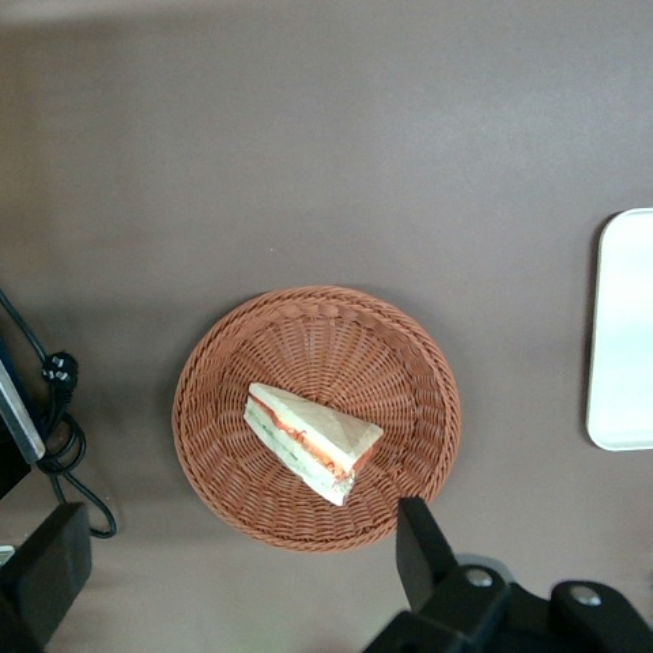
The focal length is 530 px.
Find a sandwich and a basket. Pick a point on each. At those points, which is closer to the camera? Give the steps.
Sandwich: at (310, 438), depth ≈ 49.3 cm
Basket: at (410, 369), depth ≈ 55.6 cm
Depths: 49.3 < 55.6
Answer: sandwich
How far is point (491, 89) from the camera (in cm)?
50.7
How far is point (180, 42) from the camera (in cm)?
50.1
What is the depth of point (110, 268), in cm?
55.2
